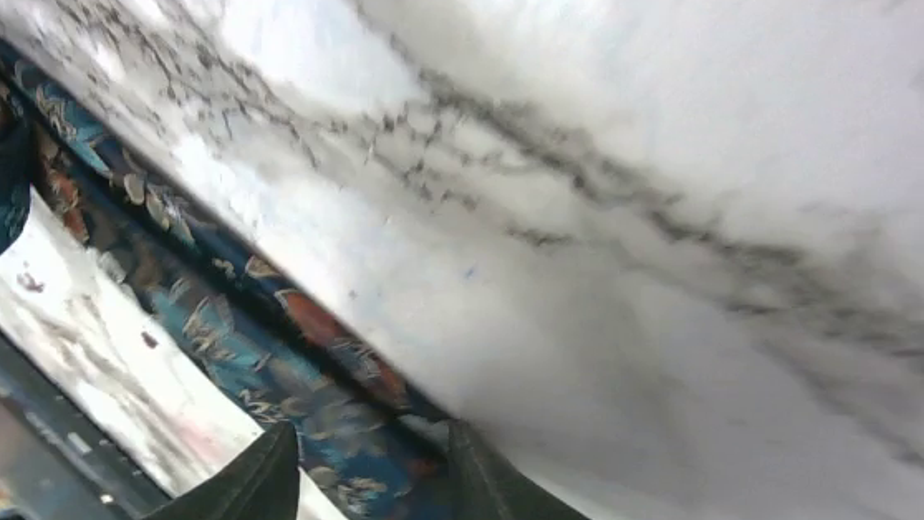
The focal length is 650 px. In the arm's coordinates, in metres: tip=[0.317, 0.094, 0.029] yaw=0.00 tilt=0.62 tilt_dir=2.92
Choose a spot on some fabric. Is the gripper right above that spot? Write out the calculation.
Fabric: pixel (267, 345)
Spot straight below the gripper: (402, 402)
Error right in the image ≈ -0.036 m
Error up in the image ≈ 0.006 m
Image right, in the arm's axes = (cos(yaw), sin(yaw)) = (cos(0.00), sin(0.00)) = (1.000, 0.000)
Image up, in the arm's axes = (-sin(yaw), cos(yaw)) = (0.000, 1.000)
Move = error right × image right + error up × image up = -0.036 × (1.000, 0.000) + 0.006 × (0.000, 1.000) = (-0.036, 0.006) m
Goal = tip + move = (0.317, 0.094) + (-0.036, 0.006) = (0.281, 0.100) m
Length of the move = √((-0.036)² + 0.006²) = 0.036 m
Lined up (within 0.02 m)? 0.036 ≥ 0.02, so no
